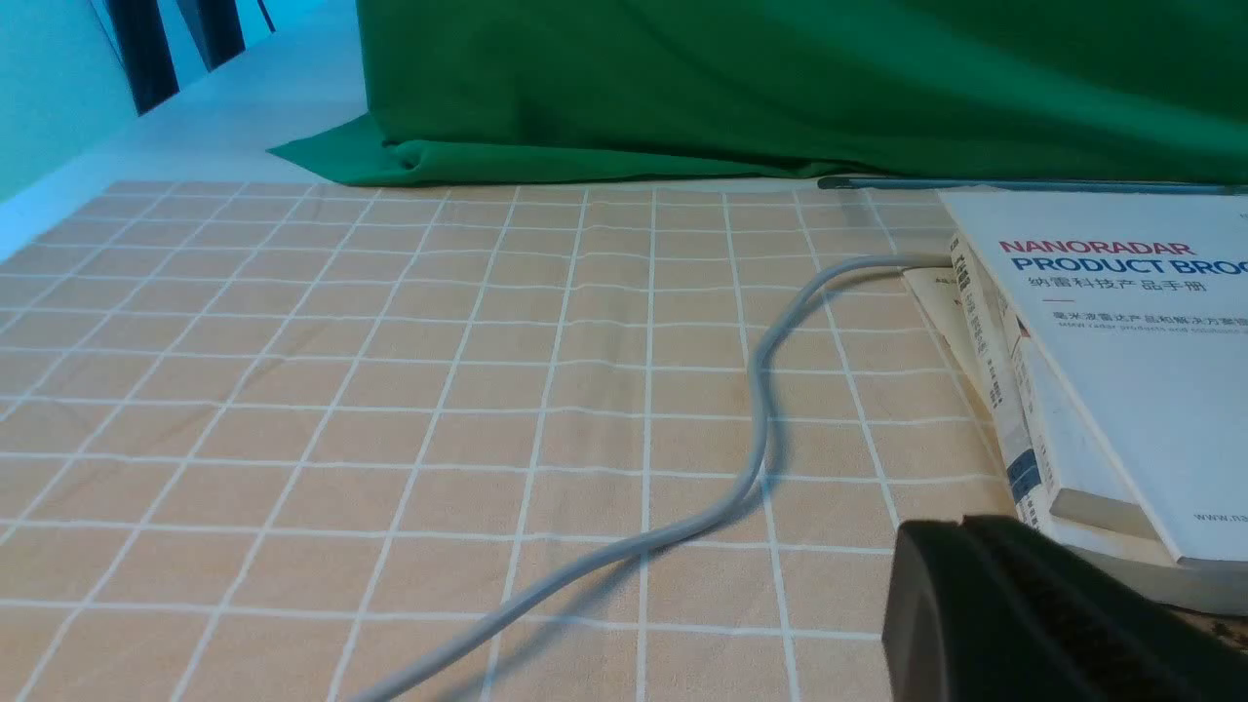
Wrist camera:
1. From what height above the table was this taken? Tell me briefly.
The lens's height over the table is 22.7 cm.
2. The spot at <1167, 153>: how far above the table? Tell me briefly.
The spot at <1167, 153> is 1.7 cm above the table.
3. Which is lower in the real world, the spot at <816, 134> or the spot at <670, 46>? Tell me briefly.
The one that's lower is the spot at <816, 134>.
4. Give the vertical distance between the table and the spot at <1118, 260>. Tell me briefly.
Measured up from the table, the spot at <1118, 260> is at 3.6 cm.
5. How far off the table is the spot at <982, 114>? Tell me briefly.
Measured up from the table, the spot at <982, 114> is at 3.9 cm.
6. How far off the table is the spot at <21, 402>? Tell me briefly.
The spot at <21, 402> is 0.0 cm above the table.
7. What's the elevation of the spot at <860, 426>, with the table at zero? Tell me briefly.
The spot at <860, 426> is 0.0 cm above the table.
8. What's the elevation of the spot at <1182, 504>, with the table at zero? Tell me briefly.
The spot at <1182, 504> is 3.6 cm above the table.
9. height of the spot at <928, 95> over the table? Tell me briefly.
The spot at <928, 95> is 5.1 cm above the table.
